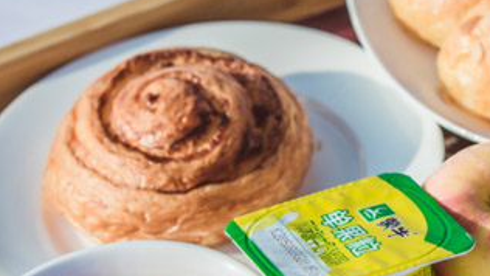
I need the width of the cinnamon roll pastry at (175, 148). Roughly is fine. Say it as you would aloud. -> Four inches
What is the depth value of the cinnamon roll pastry at (175, 148)? Roughly is fine. Say it as you would aloud. -> Thirty-two inches
